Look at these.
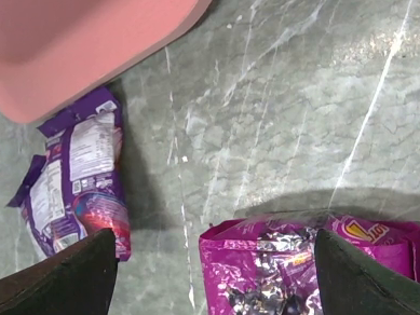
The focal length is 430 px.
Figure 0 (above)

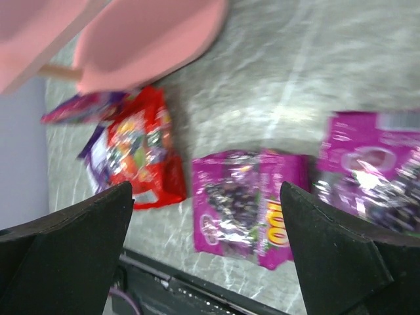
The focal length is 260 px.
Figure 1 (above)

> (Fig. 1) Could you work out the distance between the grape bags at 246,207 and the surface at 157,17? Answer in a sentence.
A string stretched from the grape bags at 246,207 to the surface at 157,17 would measure 0.338 meters.
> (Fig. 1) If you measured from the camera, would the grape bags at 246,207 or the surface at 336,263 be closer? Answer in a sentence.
The nearer to the camera, of the grape bags at 246,207 and the surface at 336,263, is the surface at 336,263.
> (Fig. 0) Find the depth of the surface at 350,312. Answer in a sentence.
The surface at 350,312 has a depth from the camera of 0.100 meters.
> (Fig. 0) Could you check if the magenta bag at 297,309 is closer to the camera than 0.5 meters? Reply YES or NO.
YES
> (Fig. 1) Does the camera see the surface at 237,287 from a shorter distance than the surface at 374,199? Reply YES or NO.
NO
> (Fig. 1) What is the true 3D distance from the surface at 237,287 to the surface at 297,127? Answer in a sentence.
Going straight from the surface at 237,287 to the surface at 297,127 covers 0.259 meters.
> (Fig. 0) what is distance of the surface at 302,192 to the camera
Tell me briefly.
The camera depth at the surface at 302,192 is 0.316 meters.
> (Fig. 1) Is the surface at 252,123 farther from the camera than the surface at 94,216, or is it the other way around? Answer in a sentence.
For the surface at 252,123 versus the surface at 94,216, the deeper object is the surface at 252,123.
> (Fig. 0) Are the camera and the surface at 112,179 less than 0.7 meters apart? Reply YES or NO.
YES
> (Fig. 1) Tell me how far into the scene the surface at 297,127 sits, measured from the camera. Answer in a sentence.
From the lens, the surface at 297,127 is about 0.333 meters away.
